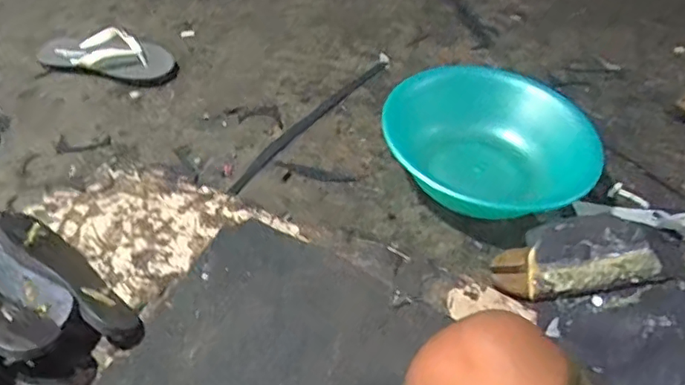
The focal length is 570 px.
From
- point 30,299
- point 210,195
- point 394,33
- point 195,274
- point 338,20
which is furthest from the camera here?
point 338,20

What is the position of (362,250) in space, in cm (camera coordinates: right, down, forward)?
(2.6, 7.4, 73.8)

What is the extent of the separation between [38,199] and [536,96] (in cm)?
75.5

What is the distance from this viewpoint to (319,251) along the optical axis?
0.747 metres

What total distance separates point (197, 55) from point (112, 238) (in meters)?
0.405

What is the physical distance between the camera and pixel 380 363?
2.181 feet

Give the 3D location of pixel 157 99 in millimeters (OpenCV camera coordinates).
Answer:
(-308, -155, 954)

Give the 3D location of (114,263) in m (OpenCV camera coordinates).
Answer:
(-0.291, 0.091, 0.730)

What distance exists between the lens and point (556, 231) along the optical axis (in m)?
0.725

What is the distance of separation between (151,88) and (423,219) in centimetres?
51.3

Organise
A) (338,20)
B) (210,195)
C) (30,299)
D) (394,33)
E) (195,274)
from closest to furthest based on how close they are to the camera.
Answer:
(30,299) → (195,274) → (210,195) → (394,33) → (338,20)

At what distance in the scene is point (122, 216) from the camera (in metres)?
0.777

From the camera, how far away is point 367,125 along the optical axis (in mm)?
930

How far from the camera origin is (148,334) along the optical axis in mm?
670

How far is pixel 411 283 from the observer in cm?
71.1

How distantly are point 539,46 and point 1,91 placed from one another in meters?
1.001

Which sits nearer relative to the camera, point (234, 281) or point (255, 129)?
point (234, 281)

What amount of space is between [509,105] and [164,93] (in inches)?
22.44

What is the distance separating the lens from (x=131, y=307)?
0.687 metres

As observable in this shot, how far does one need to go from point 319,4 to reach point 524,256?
28.48 inches

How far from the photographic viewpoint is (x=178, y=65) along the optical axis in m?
1.008

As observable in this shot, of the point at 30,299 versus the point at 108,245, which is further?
the point at 108,245

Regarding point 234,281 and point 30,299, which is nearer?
point 30,299
